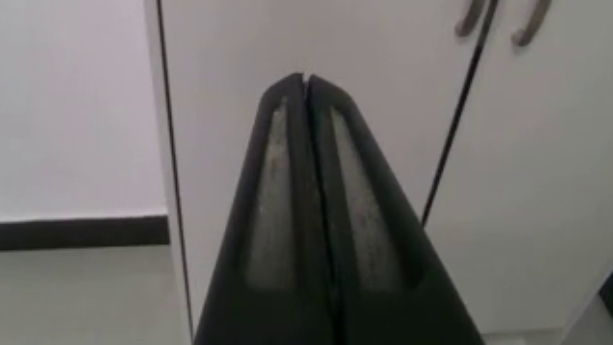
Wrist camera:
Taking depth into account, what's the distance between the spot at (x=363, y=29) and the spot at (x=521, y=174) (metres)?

0.269

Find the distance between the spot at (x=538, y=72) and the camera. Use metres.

0.570

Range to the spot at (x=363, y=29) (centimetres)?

50.4

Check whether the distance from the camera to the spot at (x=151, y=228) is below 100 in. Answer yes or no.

Yes

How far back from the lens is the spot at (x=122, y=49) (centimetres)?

82.2

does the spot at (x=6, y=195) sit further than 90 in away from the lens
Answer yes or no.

No

